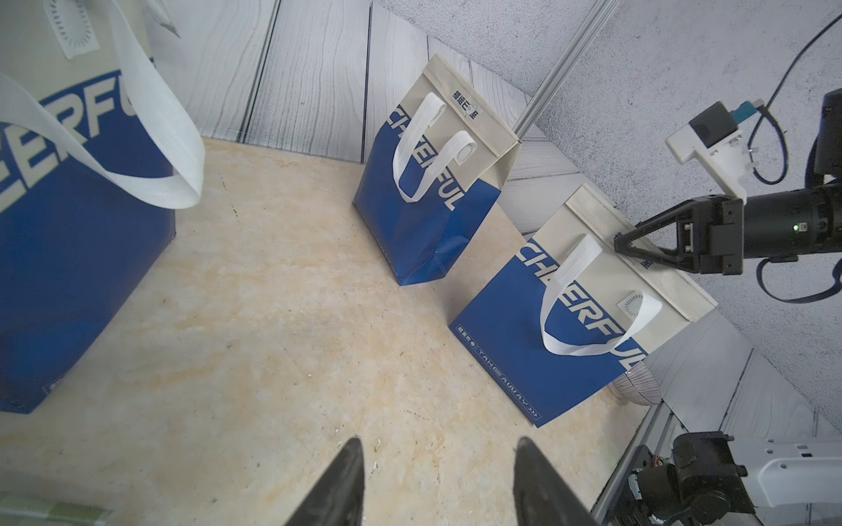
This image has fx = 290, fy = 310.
Query: How far are the tips of the gripper jaws from the white handle at pixel 586,250? Write numbers in words.
Result: Thirty-three centimetres.
